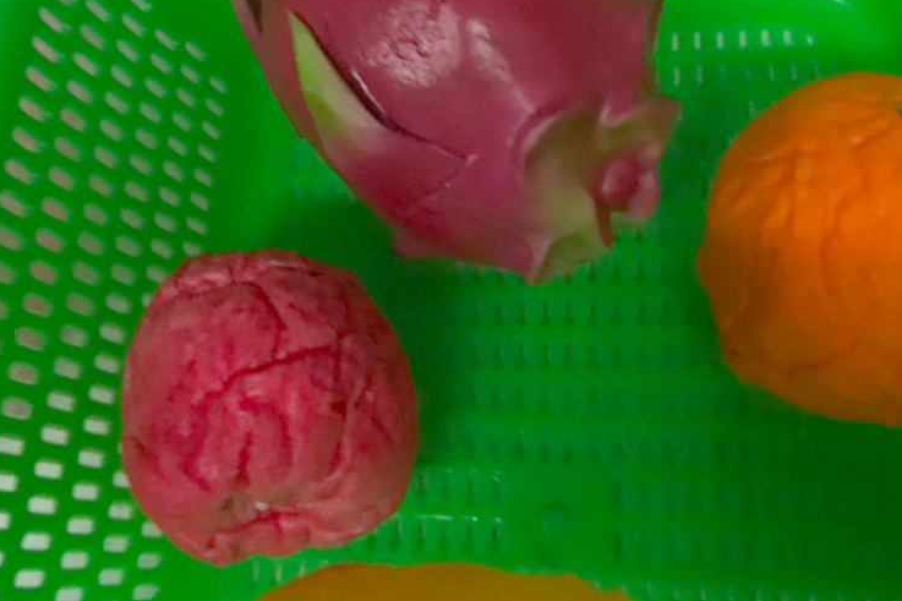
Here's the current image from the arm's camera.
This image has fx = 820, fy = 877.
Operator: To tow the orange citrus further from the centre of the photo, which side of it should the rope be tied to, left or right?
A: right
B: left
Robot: A: right
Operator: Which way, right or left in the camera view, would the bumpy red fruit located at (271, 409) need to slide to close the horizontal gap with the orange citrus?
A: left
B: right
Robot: B: right
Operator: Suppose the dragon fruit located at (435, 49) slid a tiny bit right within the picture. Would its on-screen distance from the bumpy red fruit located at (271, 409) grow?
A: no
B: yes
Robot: B: yes
